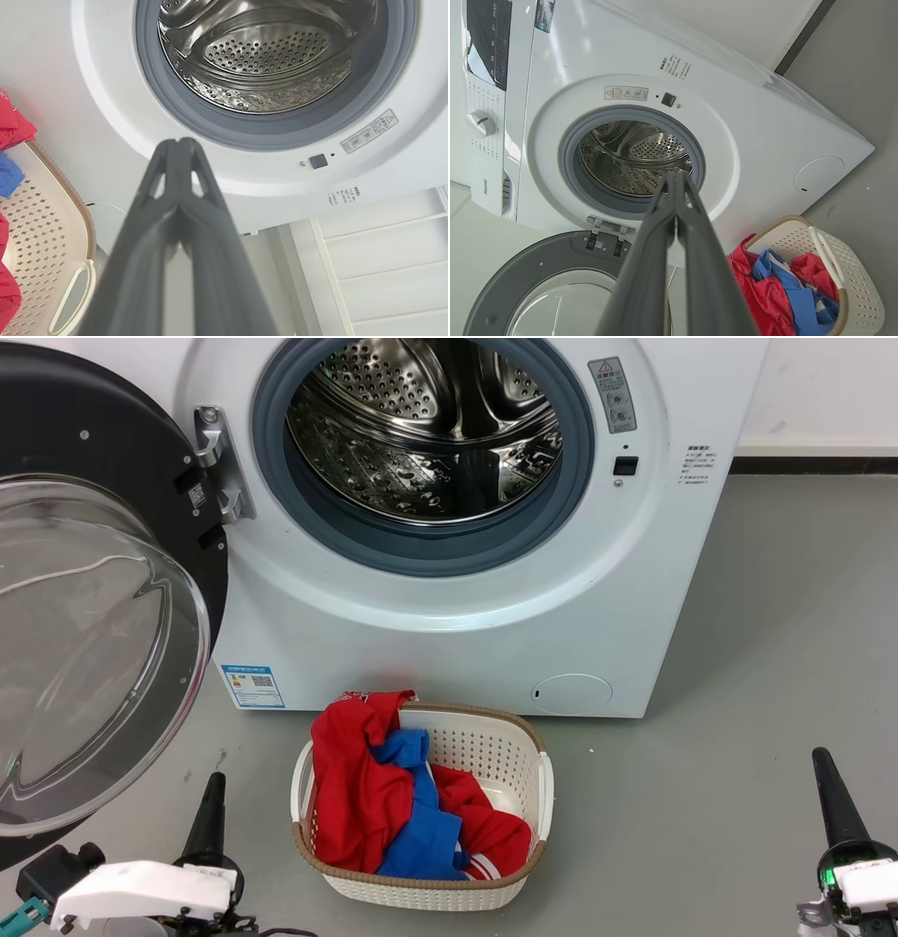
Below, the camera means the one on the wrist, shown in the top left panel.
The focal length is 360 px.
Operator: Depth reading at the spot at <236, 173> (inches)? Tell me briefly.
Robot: It's about 23.4 inches away.
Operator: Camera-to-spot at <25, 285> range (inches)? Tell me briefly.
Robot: It's roughly 20.8 inches from the lens.
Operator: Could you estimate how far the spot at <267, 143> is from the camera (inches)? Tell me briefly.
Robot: 21.9 inches, roughly.
